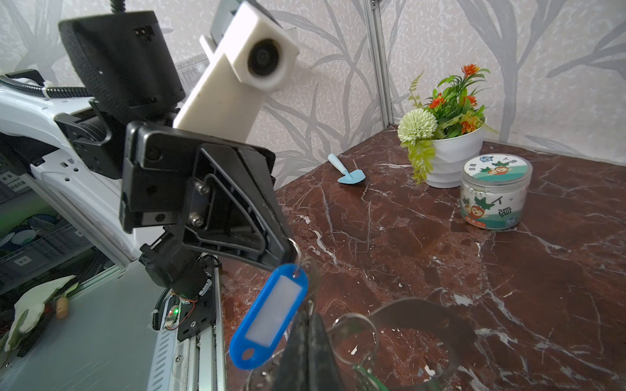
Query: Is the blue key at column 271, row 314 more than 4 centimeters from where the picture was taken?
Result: yes
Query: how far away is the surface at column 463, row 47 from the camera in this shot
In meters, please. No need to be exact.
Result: 0.54 meters
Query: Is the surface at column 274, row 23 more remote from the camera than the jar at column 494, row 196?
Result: no
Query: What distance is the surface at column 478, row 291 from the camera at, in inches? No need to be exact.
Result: 12 inches
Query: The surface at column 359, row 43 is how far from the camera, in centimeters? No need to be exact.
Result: 74 centimeters
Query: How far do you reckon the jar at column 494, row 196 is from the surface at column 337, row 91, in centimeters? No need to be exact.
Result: 59 centimeters
